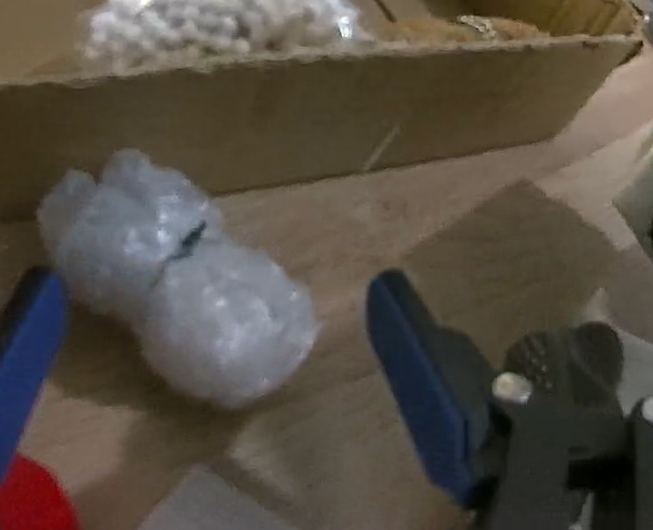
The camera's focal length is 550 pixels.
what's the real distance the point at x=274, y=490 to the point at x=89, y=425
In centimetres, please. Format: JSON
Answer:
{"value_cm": 4.9}
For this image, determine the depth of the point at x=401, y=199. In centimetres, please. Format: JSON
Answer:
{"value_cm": 18.8}
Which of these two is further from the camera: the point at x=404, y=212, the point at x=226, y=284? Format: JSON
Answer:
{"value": "point at x=404, y=212"}
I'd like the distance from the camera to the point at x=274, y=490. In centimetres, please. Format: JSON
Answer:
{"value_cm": 13.2}
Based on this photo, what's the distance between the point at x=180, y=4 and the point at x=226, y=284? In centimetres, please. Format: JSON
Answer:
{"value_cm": 7.3}
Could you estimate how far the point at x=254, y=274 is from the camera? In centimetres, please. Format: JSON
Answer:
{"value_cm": 11.2}
